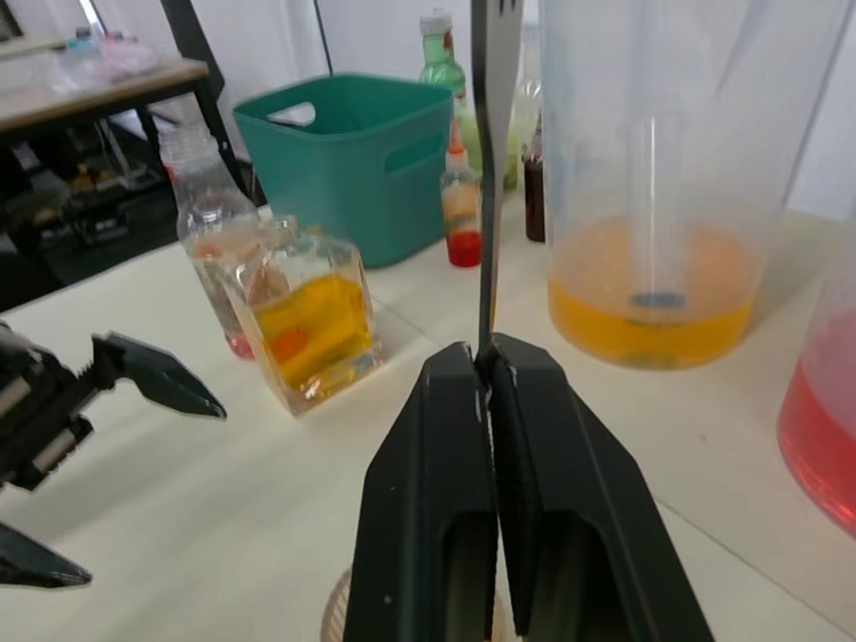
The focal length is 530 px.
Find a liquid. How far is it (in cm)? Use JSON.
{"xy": [316, 333], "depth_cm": 38.9}
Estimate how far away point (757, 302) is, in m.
0.45
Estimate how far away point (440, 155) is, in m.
0.54
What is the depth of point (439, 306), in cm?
50.0
